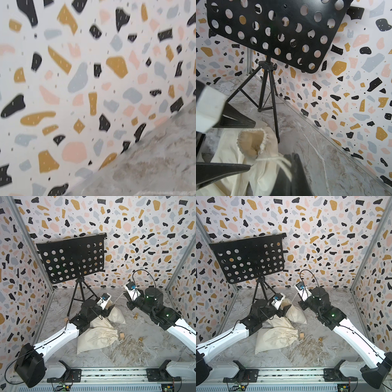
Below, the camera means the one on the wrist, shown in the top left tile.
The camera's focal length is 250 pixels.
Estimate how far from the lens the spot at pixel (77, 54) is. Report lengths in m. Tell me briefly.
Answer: Roughly 0.554 m from the viewpoint.
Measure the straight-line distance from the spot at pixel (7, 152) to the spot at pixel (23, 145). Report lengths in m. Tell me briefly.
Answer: Estimated: 0.029 m.
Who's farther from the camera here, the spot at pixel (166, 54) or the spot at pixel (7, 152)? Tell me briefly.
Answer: The farther one is the spot at pixel (166, 54).
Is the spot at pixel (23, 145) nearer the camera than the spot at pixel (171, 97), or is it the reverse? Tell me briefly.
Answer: The spot at pixel (23, 145), it seems.
